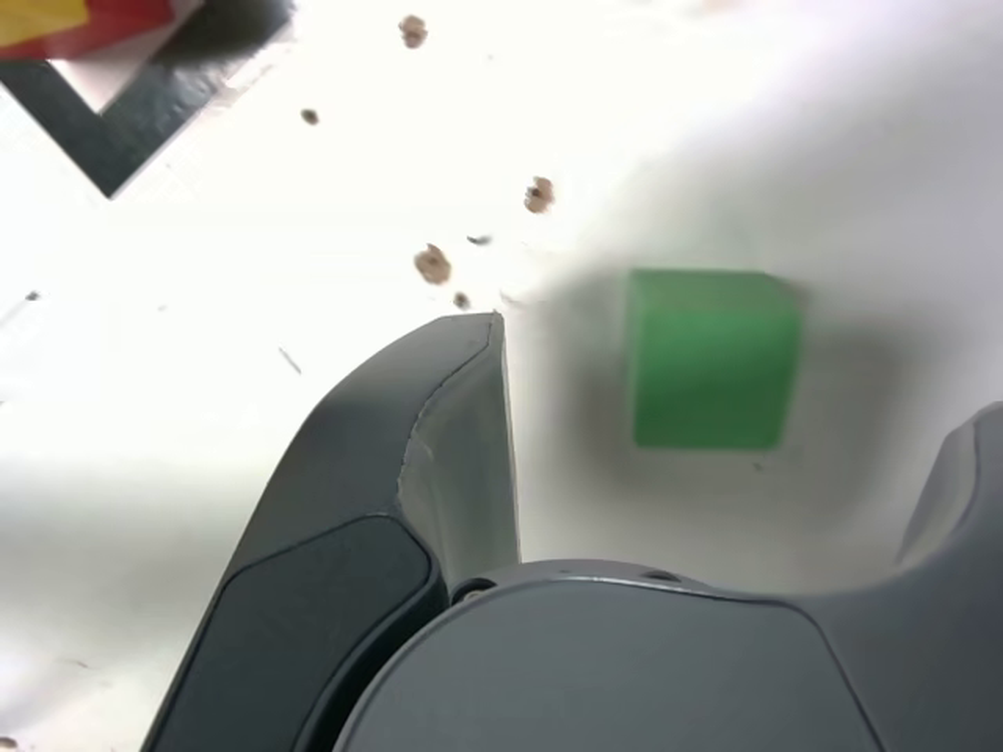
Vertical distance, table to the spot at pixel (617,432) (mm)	0
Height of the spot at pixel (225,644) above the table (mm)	146
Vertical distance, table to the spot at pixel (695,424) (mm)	44
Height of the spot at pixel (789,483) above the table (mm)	0
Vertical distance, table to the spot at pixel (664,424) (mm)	44
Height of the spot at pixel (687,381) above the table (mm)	44
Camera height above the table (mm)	187
